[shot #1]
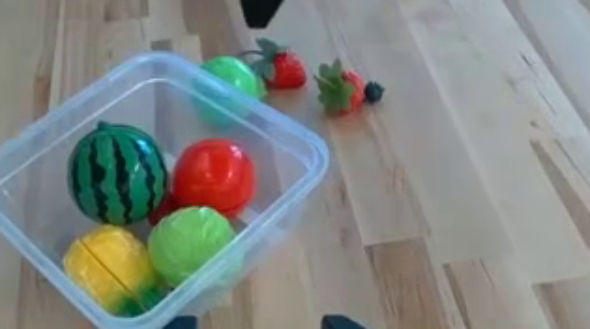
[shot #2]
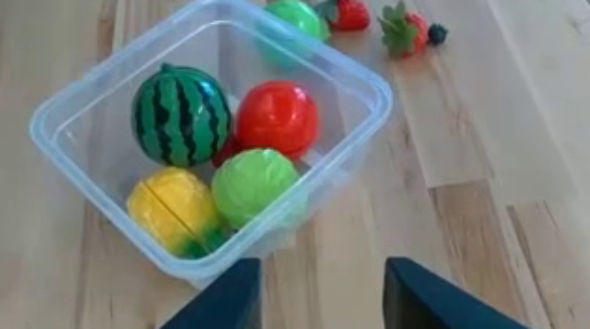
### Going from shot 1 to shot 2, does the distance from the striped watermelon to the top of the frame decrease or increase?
Decrease.

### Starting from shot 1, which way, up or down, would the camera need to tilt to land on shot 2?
Down.

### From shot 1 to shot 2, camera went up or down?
Down.

